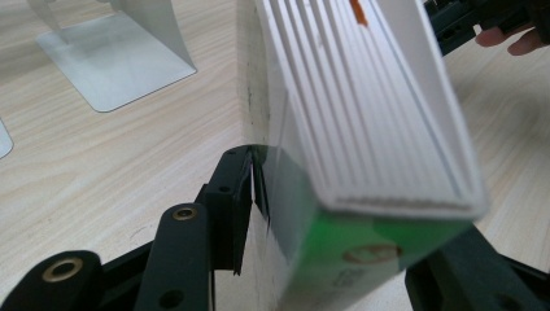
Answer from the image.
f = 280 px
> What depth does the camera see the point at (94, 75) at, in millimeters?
about 227 millimeters
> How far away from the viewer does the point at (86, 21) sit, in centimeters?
about 27.8 centimeters
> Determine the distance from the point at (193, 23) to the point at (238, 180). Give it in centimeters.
about 26.4 centimeters
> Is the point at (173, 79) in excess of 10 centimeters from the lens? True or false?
true
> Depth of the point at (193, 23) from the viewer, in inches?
about 11.5 inches
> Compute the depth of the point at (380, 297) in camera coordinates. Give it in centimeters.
about 14.0 centimeters
